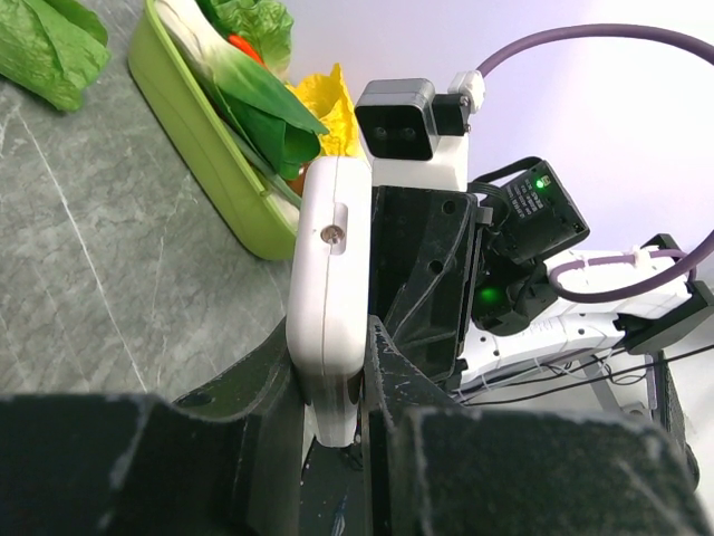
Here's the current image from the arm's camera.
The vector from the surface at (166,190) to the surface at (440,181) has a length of 333 mm.
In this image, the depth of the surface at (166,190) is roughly 468 mm.
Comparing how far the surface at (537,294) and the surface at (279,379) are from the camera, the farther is the surface at (537,294).
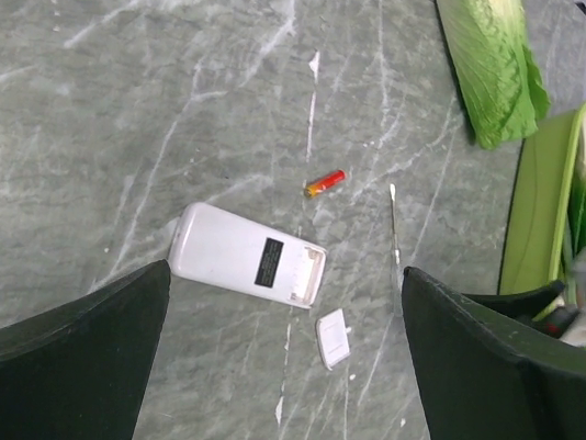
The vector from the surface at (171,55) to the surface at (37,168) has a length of 116 mm.
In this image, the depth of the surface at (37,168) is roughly 254 mm.
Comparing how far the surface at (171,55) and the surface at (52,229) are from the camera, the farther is the surface at (171,55).
